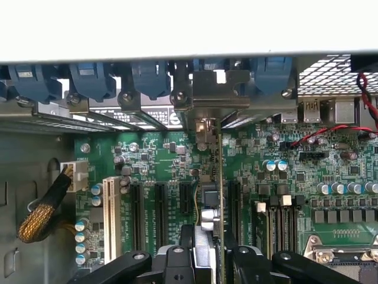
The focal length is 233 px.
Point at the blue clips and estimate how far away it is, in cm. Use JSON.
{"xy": [94, 80], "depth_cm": 7.7}
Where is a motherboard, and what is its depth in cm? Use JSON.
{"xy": [307, 178], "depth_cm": 19.6}
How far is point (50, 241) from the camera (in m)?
0.174
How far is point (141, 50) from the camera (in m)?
0.048
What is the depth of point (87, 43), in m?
0.048
